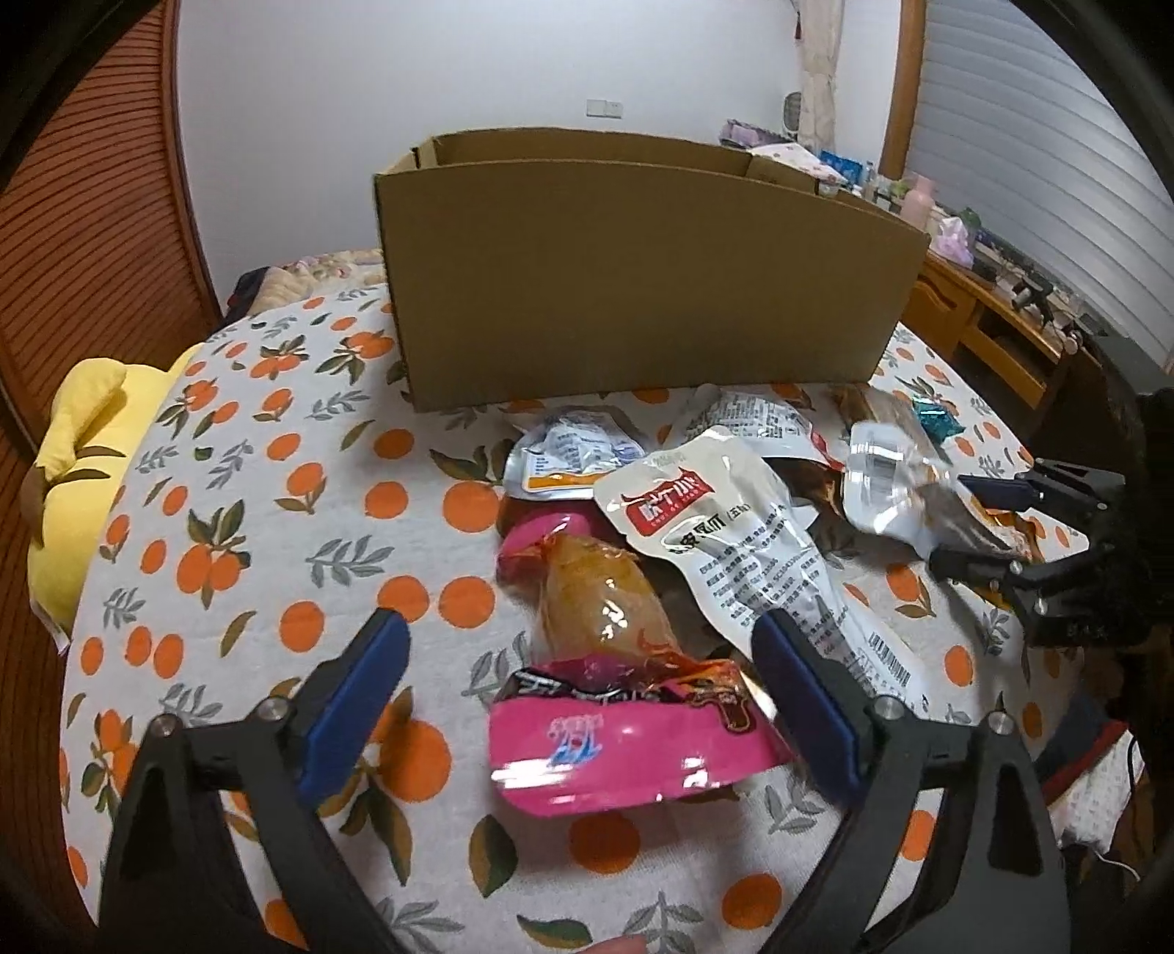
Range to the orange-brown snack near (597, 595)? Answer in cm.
About 11.9 centimeters from the camera.
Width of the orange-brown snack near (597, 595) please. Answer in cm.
3.4 centimeters, roughly.
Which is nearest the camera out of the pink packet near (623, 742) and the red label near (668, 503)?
The pink packet is nearer.
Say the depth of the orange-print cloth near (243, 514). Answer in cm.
The depth is 16.5 centimeters.
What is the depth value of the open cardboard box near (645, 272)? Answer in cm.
The camera is 18.1 centimeters from the open cardboard box near (645, 272).
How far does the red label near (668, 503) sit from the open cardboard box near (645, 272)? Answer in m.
0.103 meters or so.
